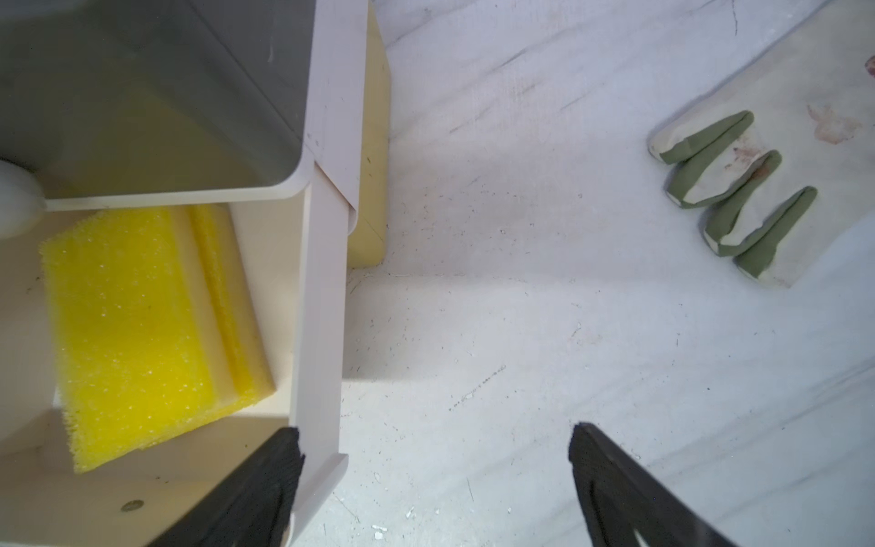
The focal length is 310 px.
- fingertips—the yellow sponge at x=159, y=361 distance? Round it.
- The straight-line distance between the gripper tips and the yellow sponge at x=159, y=361 is 14cm.
